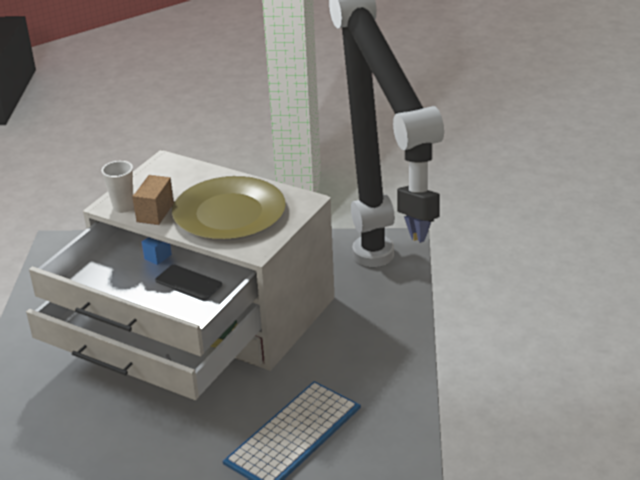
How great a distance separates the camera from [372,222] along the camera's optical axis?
111.01 inches

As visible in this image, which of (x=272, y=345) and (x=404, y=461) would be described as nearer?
(x=404, y=461)

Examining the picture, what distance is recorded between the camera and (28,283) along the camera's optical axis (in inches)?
113.96

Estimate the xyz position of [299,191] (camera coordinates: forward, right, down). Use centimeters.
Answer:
(265.5, -4.8, -11.3)

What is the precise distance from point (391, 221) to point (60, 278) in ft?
2.77

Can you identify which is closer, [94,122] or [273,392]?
[273,392]

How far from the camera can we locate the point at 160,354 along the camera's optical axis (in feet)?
8.14

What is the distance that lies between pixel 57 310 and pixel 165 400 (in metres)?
0.33

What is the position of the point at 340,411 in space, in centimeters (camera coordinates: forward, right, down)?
(245.0, 4.4, 36.8)

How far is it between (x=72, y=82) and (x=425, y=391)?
360.6 cm

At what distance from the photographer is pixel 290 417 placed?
243.8cm

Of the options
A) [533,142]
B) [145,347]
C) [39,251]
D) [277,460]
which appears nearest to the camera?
[277,460]

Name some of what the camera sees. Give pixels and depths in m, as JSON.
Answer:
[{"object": "plate", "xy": [228, 207], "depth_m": 2.604}, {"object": "block", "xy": [156, 250], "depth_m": 2.573}]

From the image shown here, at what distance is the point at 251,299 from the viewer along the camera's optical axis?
2.46 m

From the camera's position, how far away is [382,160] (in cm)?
490.3

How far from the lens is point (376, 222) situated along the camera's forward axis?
282.4cm

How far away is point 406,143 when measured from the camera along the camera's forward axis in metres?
2.47

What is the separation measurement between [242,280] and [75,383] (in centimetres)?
44.9
